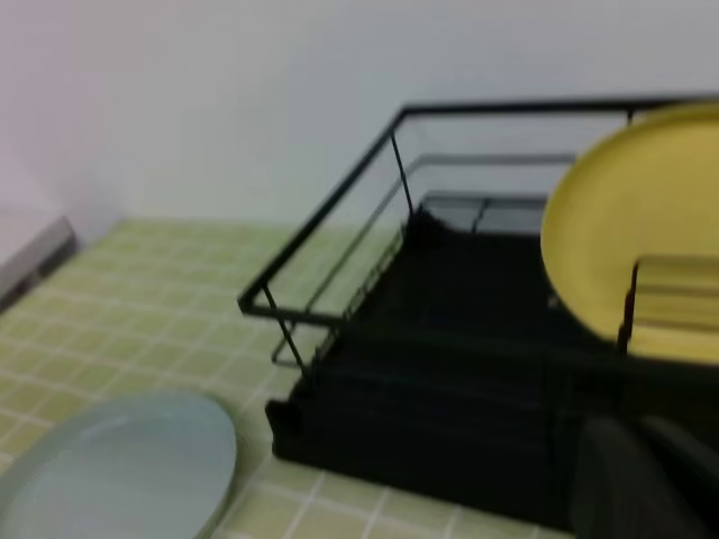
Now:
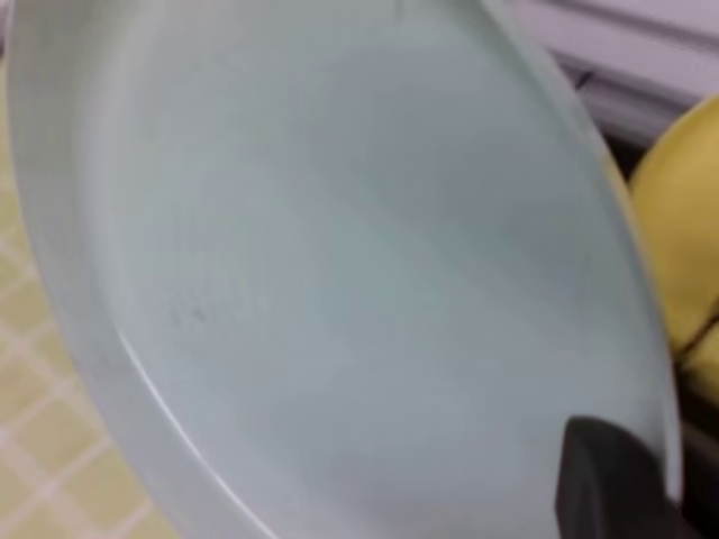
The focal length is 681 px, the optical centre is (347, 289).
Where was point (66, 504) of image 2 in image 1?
out of view
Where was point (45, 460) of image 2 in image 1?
out of view
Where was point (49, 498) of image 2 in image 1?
out of view
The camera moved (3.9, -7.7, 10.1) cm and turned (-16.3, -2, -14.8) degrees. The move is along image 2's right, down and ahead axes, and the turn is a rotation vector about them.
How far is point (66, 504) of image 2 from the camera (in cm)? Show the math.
In image 1: out of view, so can't triangulate
Estimated depth ≈ 36.5 cm
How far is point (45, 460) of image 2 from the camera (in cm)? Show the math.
In image 1: out of view, so can't triangulate
Estimated depth ≈ 38.1 cm
